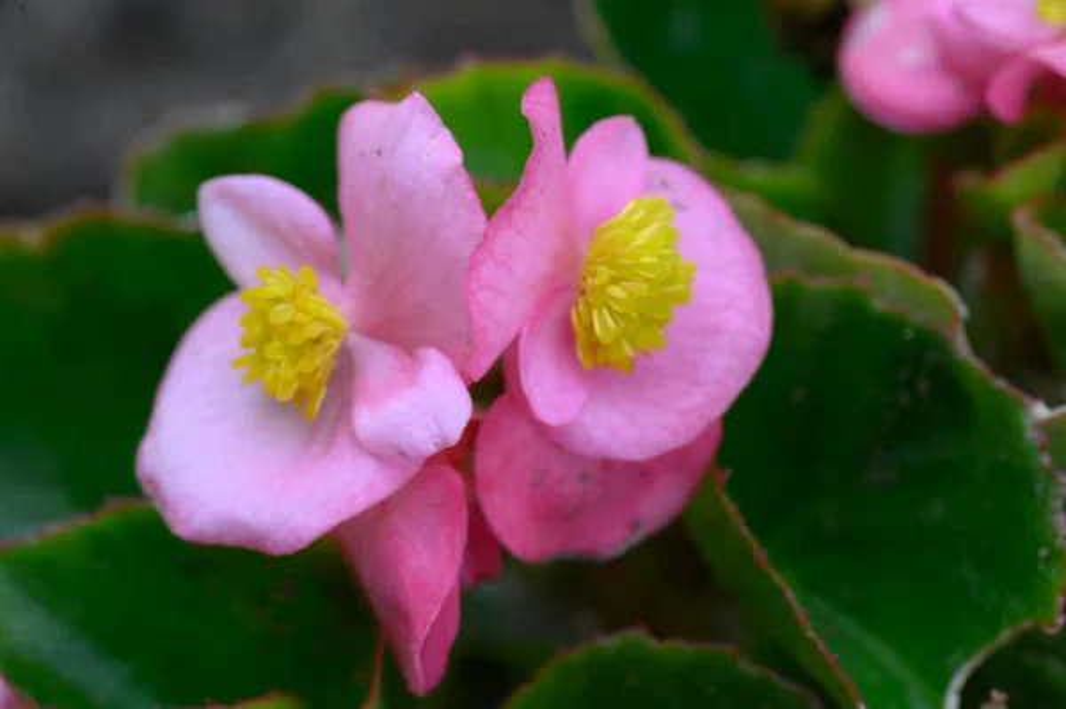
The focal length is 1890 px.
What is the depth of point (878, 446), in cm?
15.6
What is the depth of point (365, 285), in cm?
13.6
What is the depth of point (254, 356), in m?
0.14
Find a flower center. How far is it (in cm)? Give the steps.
Pixel: (629, 286)
Edge pixels: (604, 365), (658, 198)
Apparent span = √((658 − 604)² + (365 − 198)²) = 176 px
True span ≈ 1.2 cm
Depth = focal length × true span / apparent span = 1890 × 1.2 / 176 = 12.9 cm
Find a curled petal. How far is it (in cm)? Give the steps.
Pixel: (525, 238)
Edge pixels: (478, 377), (553, 86)
Apparent span = √((553 − 478)² + (377 − 86)²) = 301 px
True span ≈ 2.0 cm
Depth = focal length × true span / apparent span = 1890 × 2.0 / 301 = 12.6 cm
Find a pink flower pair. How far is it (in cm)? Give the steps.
Pixel: (430, 326)
Edge pixels: (137, 464), (761, 262)
Apparent span = √((761 − 137)² + (464 − 262)²) = 656 px
True span ≈ 4.6 cm
Depth = focal length × true span / apparent span = 1890 × 4.6 / 656 = 13.3 cm
